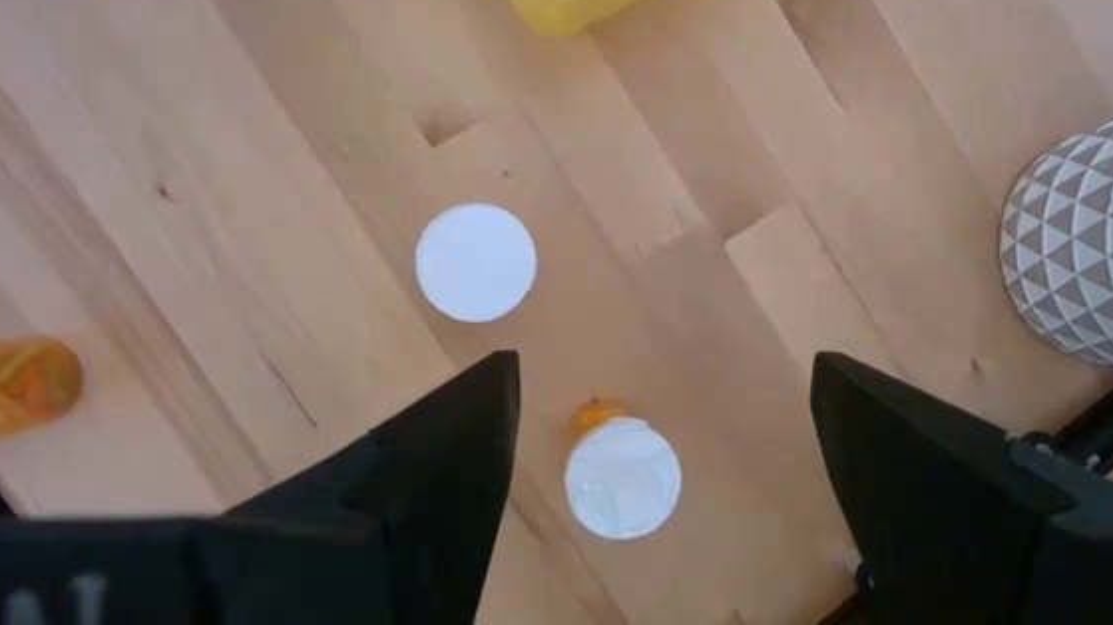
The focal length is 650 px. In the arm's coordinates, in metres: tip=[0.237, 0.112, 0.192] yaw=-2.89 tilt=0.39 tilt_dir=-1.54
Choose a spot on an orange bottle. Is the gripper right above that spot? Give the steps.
Orange bottle: at (32, 373)
Going straight down, the gripper lands at: (601, 314)
Error right in the image ~ -0.229 m
Error up in the image ~ -0.023 m
Image right, in the arm's axes = (cos(yaw), sin(yaw)) = (cos(-2.89), sin(-2.89)) = (-0.969, -0.249)
Image up, in the arm's axes = (-sin(yaw), cos(yaw)) = (0.249, -0.969)
Move = error right * image right + error up * image up = -0.229 * (-0.969, -0.249) + (-0.023) * (0.249, -0.969) = (0.216, 0.079) m
Goal = tip + move = (0.237, 0.112) + (0.216, 0.079) = (0.453, 0.191) m
Length of the move = sqrt(0.216**2 + 0.079**2) = 0.230 m
Lined up (within 0.02 m)? 0.230 >= 0.02, so no
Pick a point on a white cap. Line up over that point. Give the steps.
White cap: at (474, 247)
Going straight down, the gripper lands at: (601, 314)
Error right in the image ~ -0.052 m
Error up in the image ~ 0.028 m
Image right, in the arm's axes = (cos(yaw), sin(yaw)) = (cos(-2.89), sin(-2.89)) = (-0.969, -0.249)
Image up, in the arm's axes = (-sin(yaw), cos(yaw)) = (0.249, -0.969)
Move = error right * image right + error up * image up = -0.052 * (-0.969, -0.249) + 0.028 * (0.249, -0.969) = (0.057, -0.014) m
Goal = tip + move = (0.237, 0.112) + (0.057, -0.014) = (0.294, 0.098) m
Length of the move = sqrt(0.057**2 + (-0.014)**2) = 0.059 m
Already lined up (within 0.02 m)? 0.059 >= 0.02, so no
